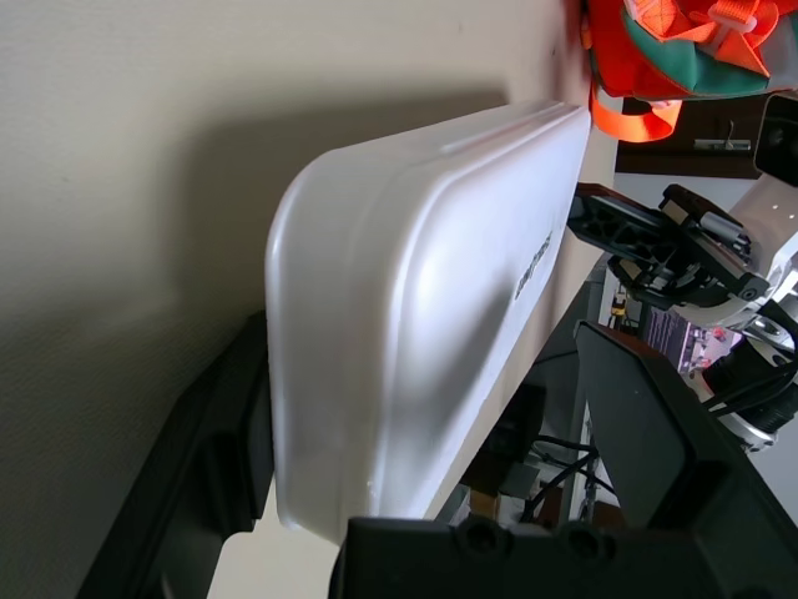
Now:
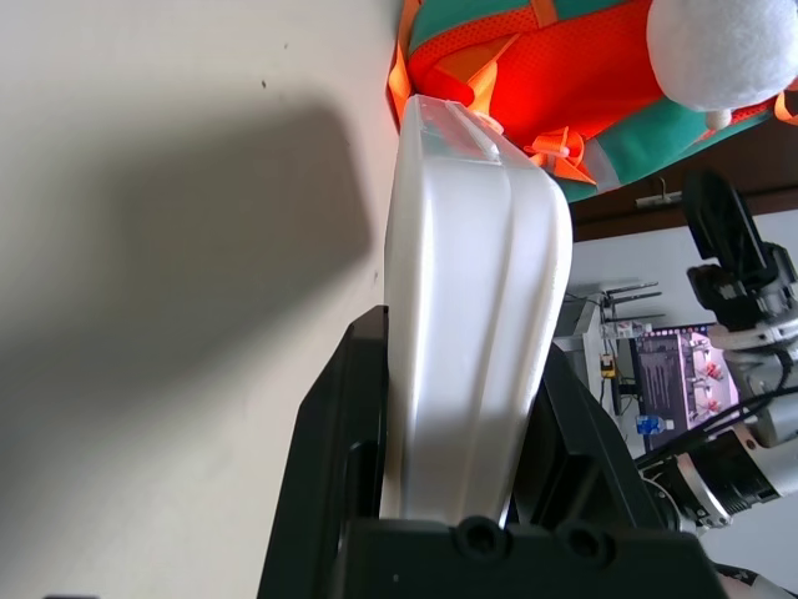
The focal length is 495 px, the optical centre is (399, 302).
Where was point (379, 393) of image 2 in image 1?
on the gripper
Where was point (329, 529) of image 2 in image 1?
on the gripper
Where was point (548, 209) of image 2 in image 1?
moved
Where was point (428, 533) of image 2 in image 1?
on the gripper
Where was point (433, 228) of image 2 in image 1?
moved
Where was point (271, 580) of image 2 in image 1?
on the gripper
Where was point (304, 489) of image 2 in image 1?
on the gripper
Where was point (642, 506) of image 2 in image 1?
on the gripper
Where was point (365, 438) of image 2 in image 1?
on the gripper
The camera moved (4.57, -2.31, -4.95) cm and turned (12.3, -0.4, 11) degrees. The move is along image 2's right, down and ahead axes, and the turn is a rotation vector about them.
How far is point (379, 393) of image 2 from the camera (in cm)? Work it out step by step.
Match in image 1: it moves with the camera, so can't triangulate
Depth by eye ≈ 9.1 cm
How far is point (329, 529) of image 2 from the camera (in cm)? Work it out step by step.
Match in image 1: it moves with the camera, so can't triangulate
Depth by eye ≈ 6.9 cm
